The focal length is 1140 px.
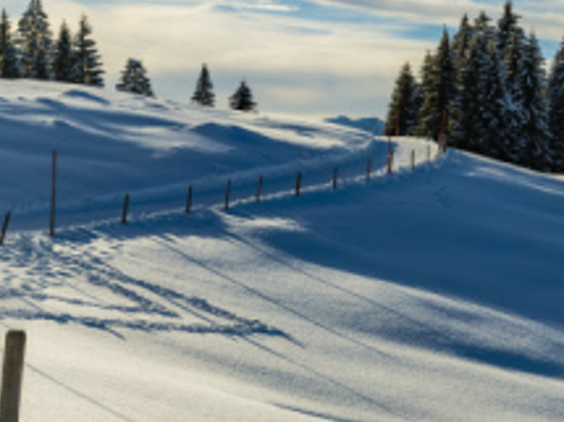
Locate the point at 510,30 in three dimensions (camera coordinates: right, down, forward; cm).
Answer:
(1554, -1231, 7720)

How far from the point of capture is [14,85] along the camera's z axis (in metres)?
69.4

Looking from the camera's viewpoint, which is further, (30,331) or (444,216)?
(444,216)

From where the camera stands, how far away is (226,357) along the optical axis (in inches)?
732

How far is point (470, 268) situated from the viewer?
31795mm

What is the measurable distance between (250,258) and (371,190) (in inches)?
541

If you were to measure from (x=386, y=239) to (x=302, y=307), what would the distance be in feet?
35.8

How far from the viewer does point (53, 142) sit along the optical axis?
49301mm

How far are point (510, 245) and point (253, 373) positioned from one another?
1886cm

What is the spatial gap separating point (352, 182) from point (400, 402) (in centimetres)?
2873

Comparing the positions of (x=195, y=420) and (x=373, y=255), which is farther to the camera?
(x=373, y=255)

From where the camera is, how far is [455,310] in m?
25.4

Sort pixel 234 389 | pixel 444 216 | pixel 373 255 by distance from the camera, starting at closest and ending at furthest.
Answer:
pixel 234 389
pixel 373 255
pixel 444 216

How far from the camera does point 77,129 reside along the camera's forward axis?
174 feet

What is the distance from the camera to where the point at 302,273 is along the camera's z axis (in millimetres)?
28634

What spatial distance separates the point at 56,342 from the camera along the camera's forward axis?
17834 millimetres

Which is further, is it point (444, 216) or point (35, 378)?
point (444, 216)

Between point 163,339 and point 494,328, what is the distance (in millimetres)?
7715

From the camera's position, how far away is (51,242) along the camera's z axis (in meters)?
29.7

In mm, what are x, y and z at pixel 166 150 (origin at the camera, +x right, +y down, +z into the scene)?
(-5117, -2691, 50918)

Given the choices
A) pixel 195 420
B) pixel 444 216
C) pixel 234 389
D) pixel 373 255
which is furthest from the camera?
pixel 444 216

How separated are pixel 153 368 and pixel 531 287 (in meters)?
15.7

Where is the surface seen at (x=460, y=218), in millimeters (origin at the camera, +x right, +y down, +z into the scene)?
(6018, 261, 38317)
